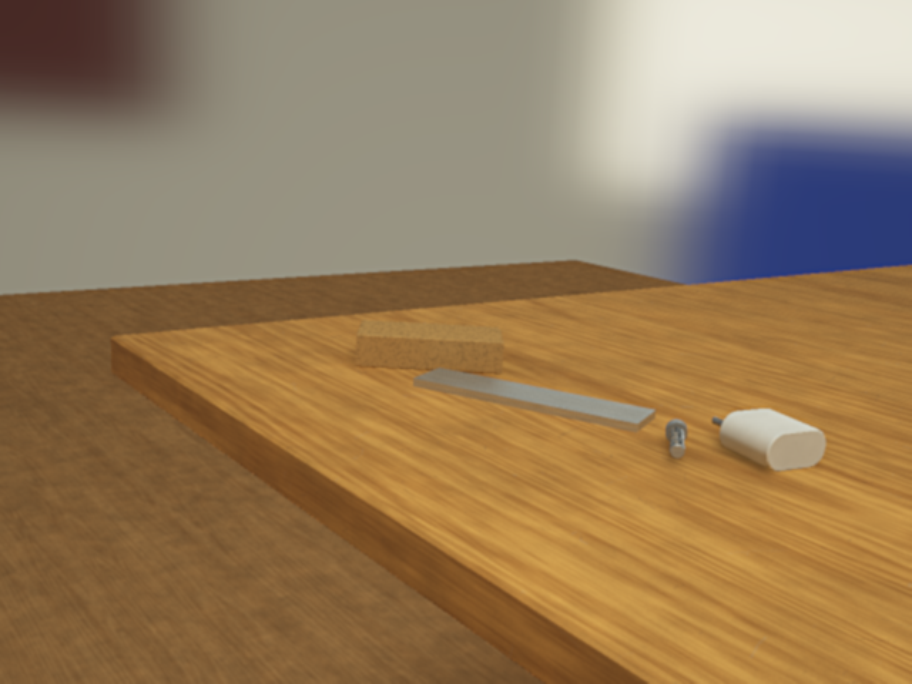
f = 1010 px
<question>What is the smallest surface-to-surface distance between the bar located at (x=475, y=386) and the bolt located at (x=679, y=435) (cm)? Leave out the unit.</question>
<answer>1.7</answer>
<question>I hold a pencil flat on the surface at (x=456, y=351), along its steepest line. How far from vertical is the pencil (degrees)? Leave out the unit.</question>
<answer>0</answer>
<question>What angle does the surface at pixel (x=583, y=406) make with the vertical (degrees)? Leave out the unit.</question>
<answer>88</answer>
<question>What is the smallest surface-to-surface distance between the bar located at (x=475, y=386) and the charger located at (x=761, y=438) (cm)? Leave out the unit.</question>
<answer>3.9</answer>
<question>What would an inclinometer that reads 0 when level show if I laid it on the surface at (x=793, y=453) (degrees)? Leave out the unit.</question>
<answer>90</answer>
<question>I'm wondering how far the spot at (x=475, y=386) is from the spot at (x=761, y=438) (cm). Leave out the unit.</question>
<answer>18.7</answer>
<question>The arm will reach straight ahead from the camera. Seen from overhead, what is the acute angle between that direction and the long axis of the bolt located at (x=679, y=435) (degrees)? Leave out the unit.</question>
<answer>10</answer>
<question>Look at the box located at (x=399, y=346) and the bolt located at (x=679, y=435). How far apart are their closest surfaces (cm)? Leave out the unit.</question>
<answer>15.2</answer>
